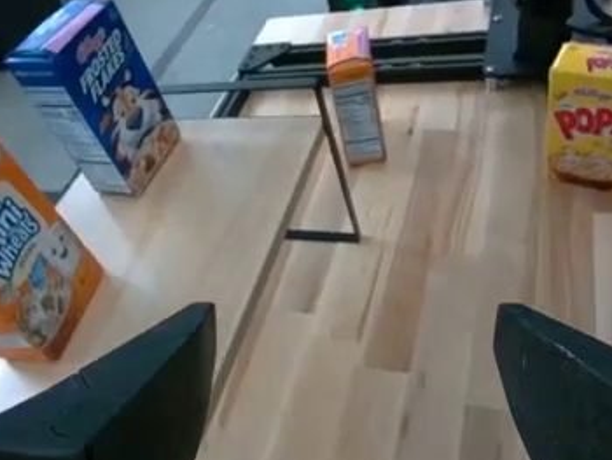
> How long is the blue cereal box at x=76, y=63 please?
0.127 meters.
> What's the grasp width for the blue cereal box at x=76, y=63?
0.081 meters.
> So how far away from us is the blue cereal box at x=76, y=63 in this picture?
0.358 meters.
